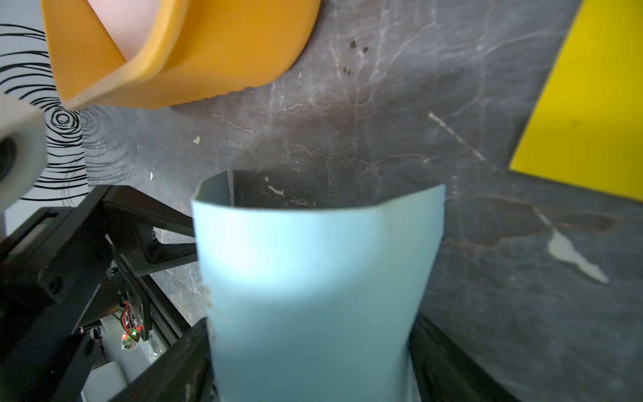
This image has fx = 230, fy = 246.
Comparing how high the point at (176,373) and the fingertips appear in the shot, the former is lower.
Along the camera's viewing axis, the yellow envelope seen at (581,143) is 0.06m out.
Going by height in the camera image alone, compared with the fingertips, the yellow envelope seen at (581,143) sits higher.
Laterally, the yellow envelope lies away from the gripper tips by 0.07m to the right.
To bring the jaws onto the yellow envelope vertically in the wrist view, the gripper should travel 0.07m up.
